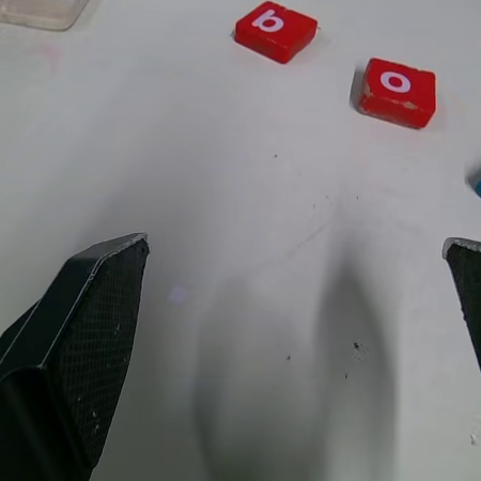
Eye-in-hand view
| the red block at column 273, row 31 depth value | 20 cm |
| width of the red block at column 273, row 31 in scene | 3 cm |
